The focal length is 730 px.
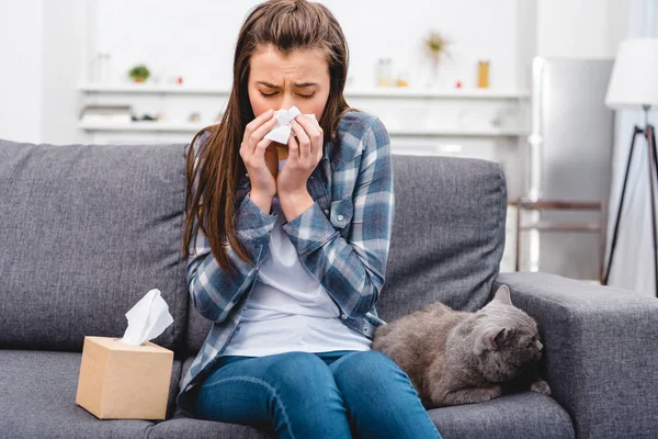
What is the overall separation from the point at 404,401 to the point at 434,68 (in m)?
5.19

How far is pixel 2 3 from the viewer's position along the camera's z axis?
481 cm

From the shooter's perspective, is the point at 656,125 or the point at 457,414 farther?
the point at 656,125

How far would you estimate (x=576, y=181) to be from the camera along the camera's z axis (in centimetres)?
549

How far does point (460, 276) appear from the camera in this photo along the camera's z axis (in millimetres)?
1762

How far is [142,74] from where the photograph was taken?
5.88 metres

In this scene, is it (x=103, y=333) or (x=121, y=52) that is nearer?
(x=103, y=333)

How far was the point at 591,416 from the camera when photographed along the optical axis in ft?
4.33

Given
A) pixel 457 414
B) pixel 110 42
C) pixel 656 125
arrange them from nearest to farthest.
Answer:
pixel 457 414 → pixel 656 125 → pixel 110 42

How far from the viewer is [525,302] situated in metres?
1.56

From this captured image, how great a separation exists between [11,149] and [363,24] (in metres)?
4.58

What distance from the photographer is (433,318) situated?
1.57 metres

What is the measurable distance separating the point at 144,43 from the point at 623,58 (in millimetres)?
3782

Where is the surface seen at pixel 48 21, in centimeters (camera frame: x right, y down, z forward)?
(-198, -140, 514)

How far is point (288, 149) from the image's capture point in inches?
54.3

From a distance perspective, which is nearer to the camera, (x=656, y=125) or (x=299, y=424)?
(x=299, y=424)

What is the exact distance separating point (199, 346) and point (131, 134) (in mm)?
4484

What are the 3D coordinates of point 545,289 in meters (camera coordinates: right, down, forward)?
(0.46, 0.15, 1.55)

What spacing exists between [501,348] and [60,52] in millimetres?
4904

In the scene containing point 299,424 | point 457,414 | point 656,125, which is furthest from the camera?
point 656,125

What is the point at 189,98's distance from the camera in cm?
596

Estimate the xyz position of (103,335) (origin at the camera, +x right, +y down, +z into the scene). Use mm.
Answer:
(-526, 270, 1698)

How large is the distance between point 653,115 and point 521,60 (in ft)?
5.57
